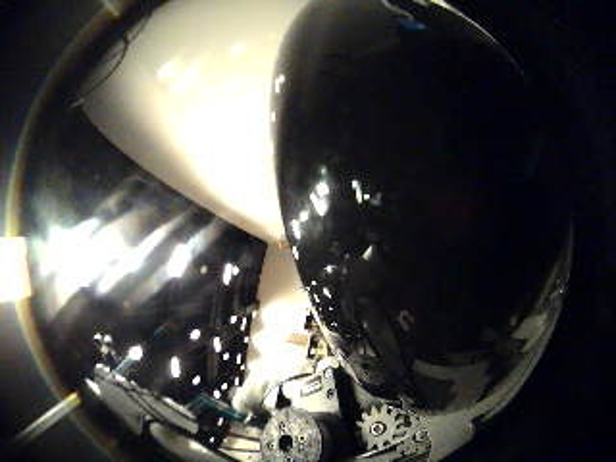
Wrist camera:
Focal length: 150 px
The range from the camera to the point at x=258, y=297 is 5.40 meters.
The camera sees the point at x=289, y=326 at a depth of 4.71 meters.
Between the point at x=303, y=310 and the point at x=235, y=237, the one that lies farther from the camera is the point at x=303, y=310.
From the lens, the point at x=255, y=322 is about 4.91 meters away.
